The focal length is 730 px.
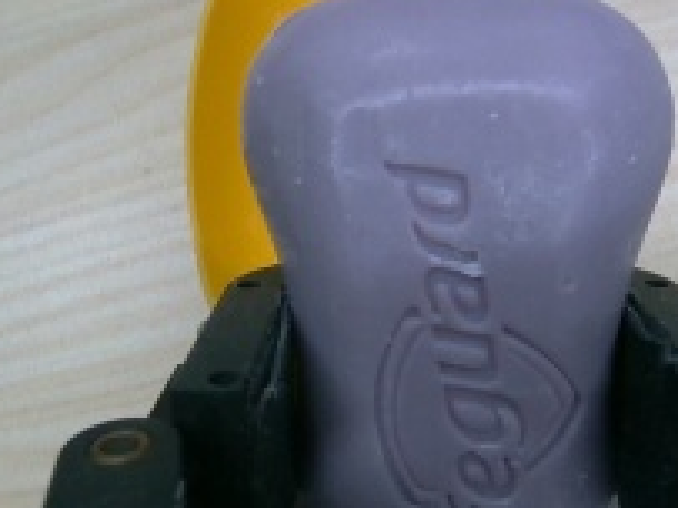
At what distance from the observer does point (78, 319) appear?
201 mm

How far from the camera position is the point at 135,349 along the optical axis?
0.199 m

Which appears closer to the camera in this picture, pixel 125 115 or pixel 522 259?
pixel 522 259

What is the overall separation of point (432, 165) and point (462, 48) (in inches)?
0.50

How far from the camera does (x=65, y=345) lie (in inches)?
7.88

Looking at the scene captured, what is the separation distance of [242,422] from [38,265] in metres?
0.152

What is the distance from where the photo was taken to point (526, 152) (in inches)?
2.90

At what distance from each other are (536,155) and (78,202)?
16.2 cm

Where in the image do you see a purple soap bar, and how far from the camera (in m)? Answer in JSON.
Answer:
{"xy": [455, 305], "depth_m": 0.077}

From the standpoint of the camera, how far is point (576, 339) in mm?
79

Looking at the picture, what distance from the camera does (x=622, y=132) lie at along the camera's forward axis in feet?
0.244

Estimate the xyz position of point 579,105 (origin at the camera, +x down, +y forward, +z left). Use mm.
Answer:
(-15, 73, -25)

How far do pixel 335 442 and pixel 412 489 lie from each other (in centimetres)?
1.0

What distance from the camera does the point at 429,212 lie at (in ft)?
0.248

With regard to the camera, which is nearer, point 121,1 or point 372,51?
point 372,51

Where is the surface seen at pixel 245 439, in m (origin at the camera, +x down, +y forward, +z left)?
(0.018, 0.072, 0.009)

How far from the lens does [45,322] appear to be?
0.661 ft

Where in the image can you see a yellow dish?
(232, 85)
